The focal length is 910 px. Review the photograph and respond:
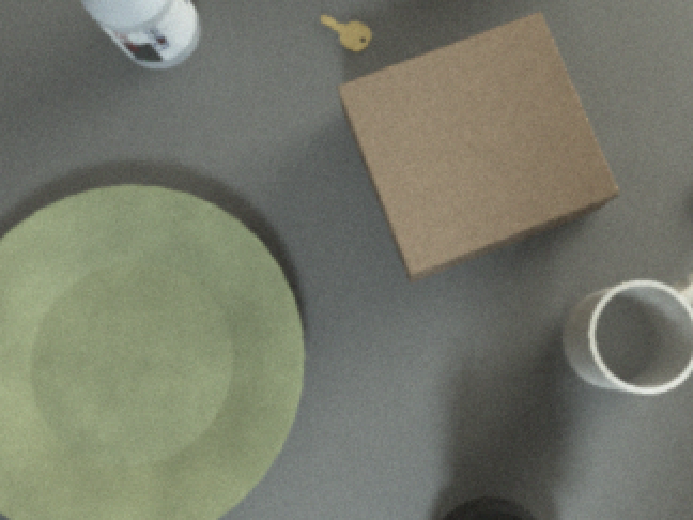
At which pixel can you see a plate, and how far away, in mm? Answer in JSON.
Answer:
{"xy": [122, 369], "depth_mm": 624}

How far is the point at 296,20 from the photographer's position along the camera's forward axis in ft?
2.121

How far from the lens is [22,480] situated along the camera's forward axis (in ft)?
1.999

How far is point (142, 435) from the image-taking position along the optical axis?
24.37 inches

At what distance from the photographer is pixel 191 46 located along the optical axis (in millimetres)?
641

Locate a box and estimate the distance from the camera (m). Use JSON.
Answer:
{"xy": [475, 146], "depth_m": 0.563}

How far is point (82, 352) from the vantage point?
627mm

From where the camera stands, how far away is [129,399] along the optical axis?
62.2cm

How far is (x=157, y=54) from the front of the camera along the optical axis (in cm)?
62.0
